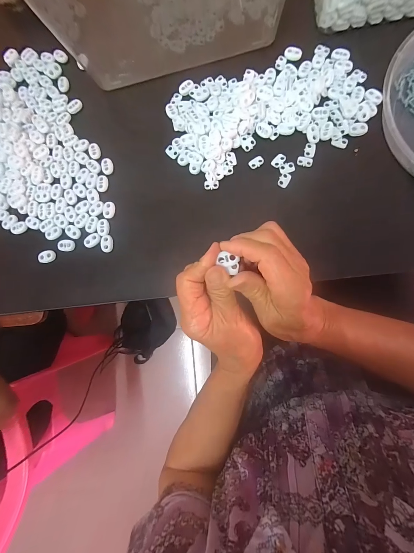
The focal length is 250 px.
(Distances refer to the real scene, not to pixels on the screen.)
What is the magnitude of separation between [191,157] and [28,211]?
0.767 feet

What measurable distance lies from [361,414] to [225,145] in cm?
33.3

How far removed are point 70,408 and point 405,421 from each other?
3.055 ft

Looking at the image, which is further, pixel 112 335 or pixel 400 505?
pixel 112 335

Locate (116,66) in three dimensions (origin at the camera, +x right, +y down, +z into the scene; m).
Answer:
(-0.130, -0.303, 0.358)

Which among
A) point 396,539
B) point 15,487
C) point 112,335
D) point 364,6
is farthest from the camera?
point 112,335

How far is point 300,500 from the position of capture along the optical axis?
200mm

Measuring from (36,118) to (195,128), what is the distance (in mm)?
235

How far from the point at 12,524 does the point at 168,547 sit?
1.921ft

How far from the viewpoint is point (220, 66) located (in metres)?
0.34

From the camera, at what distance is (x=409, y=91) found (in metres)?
0.30

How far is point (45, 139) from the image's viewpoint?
35.2cm

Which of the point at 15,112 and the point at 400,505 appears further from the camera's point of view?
the point at 15,112

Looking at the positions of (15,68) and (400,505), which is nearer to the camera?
(400,505)

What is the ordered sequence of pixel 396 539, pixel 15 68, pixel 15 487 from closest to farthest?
pixel 396 539
pixel 15 68
pixel 15 487

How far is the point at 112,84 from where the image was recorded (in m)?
0.36

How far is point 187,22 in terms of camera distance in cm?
33.0

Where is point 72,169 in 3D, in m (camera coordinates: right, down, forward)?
(-0.184, -0.147, 0.345)

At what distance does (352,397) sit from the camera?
0.889ft

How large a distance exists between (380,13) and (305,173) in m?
0.22

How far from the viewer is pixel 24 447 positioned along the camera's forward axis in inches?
23.70

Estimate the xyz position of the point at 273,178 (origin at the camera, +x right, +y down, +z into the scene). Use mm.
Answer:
(85, -124, 309)

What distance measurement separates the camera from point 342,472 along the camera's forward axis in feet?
0.68
